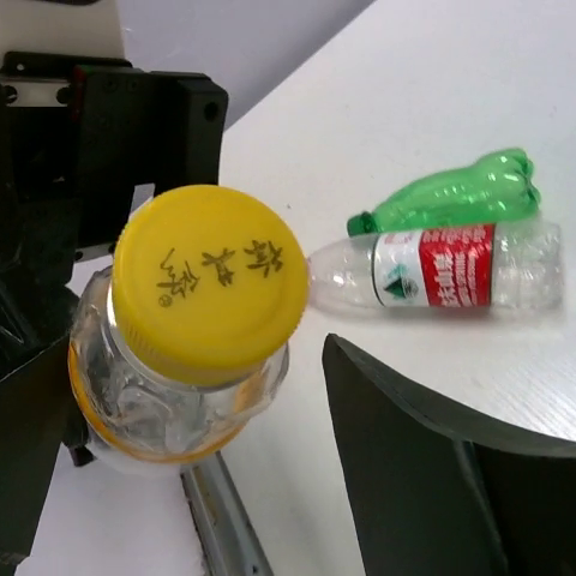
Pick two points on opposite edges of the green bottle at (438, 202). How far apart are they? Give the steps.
Physical size ≈ 15.7 cm
Edge pixels: (347, 225), (530, 179)
Size in the image = √((530 - 347)² + (225 - 179)²) = 189 px
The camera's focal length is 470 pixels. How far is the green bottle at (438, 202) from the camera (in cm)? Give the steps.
Depth = focal length × physical size / size in the image = 470 × 15.7 / 189 = 39.0 cm
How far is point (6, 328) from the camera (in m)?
0.169
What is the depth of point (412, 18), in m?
0.642
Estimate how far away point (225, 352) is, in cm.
8.6
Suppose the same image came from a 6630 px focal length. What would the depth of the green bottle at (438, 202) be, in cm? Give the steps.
Depth = focal length × physical size / size in the image = 6630 × 15.7 / 189 = 550.7 cm
